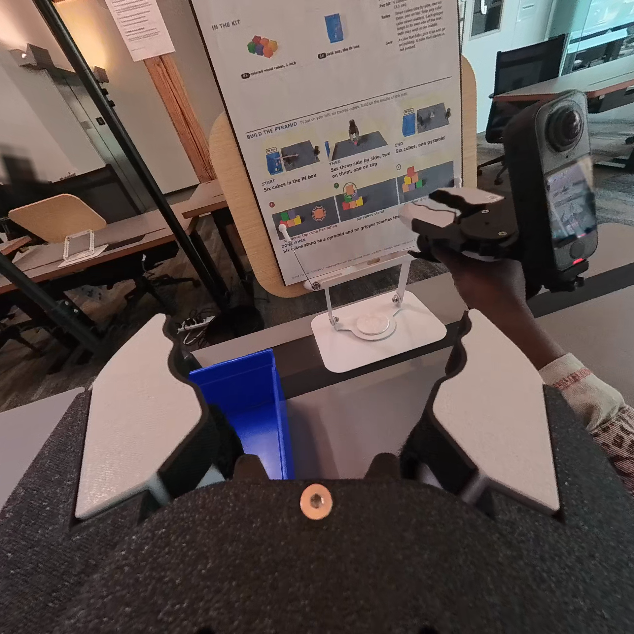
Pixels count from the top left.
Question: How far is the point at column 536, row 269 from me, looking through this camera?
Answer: 207 millimeters

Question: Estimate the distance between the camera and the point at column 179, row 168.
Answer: 4469 millimeters

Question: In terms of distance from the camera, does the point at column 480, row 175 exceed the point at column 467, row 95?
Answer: Yep

